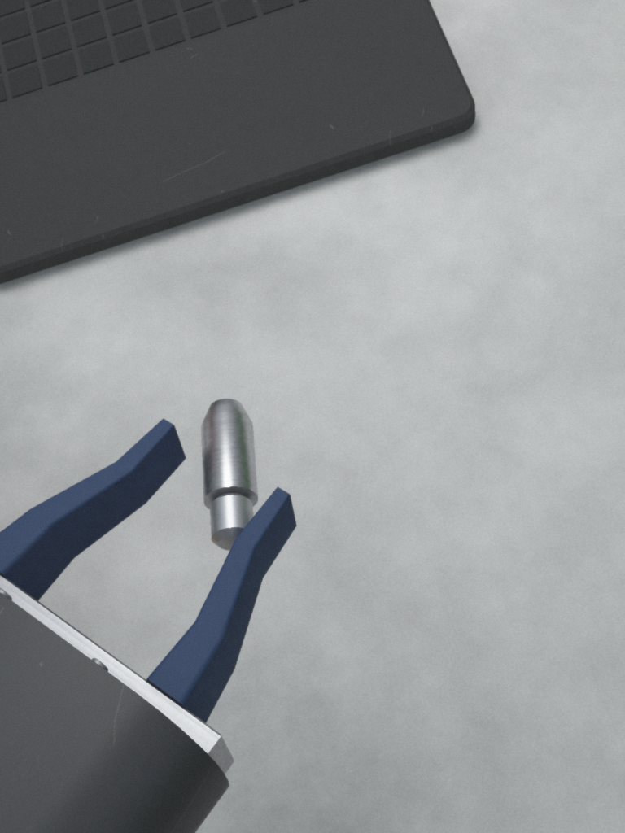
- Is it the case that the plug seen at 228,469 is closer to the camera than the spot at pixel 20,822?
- No
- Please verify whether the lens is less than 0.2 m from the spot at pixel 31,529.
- No
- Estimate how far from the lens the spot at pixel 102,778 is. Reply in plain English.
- 0.241 m or so.
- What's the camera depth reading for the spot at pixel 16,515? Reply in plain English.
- 0.455 m, roughly.
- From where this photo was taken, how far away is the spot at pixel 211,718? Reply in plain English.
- Its depth is about 0.408 m.
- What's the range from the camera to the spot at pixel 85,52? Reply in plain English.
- Its depth is about 0.539 m.
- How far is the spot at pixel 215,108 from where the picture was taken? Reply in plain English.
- About 0.512 m from the camera.
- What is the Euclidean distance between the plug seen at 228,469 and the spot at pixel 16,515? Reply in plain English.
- I'd say 0.185 m.
